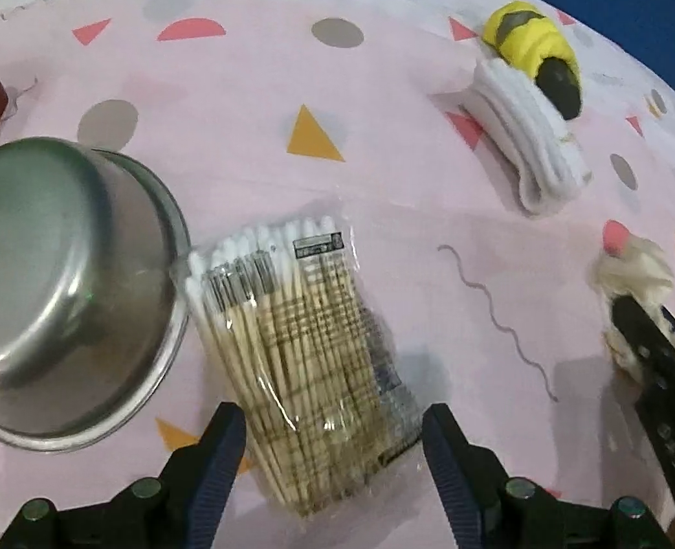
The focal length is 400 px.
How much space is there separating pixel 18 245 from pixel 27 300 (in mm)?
19

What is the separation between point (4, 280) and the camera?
0.09 meters

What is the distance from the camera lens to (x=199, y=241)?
14.7 centimetres

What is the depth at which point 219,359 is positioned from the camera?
12.4cm

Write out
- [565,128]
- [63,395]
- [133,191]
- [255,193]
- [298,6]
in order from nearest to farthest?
[63,395] → [133,191] → [255,193] → [565,128] → [298,6]

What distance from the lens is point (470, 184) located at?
7.33 inches

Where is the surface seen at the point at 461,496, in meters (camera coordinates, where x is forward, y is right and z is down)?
(0.079, 0.029, 0.051)

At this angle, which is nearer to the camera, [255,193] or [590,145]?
[255,193]

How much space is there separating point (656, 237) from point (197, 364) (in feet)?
0.99

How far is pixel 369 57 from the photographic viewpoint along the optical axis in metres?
0.20

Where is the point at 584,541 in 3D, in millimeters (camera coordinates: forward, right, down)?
(57, 53, 55)

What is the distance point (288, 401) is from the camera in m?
0.12

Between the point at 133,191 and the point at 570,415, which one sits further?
the point at 570,415

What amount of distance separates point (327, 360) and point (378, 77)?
15.5 cm

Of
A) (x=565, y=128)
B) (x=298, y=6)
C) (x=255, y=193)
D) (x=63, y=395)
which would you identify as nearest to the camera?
(x=63, y=395)

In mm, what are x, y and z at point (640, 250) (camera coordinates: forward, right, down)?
(165, 159, -16)

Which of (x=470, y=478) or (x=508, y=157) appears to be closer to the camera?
(x=470, y=478)

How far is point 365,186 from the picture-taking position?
17.1 centimetres

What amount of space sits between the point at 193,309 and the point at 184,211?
0.04 meters

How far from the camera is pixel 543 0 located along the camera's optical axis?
0.29 metres

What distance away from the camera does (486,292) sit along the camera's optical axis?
6.62 inches

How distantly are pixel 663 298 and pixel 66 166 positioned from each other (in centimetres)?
27.9

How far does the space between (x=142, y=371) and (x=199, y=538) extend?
7.1cm
